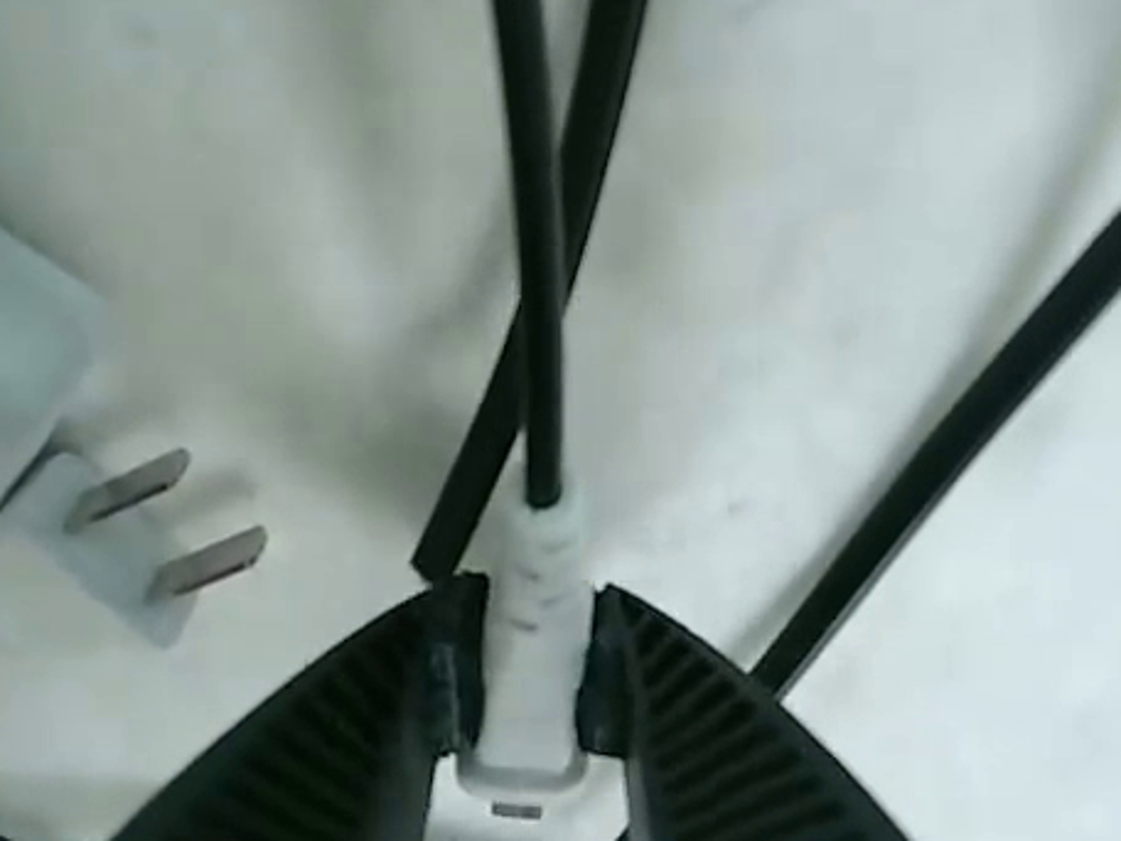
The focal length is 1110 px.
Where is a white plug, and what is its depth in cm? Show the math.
Position in the image: (524, 763)
Edges: (485, 642), (587, 659)
Apparent size = √((587 − 485)² + (659 − 642)²) = 103 px
True size ≈ 1.1 cm
Depth = focal length × true size ÷ apparent size = 1110 × 1.1 ÷ 103 = 11.9 cm
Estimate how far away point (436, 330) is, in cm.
11.2
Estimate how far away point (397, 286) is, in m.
0.110
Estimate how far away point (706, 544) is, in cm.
12.7
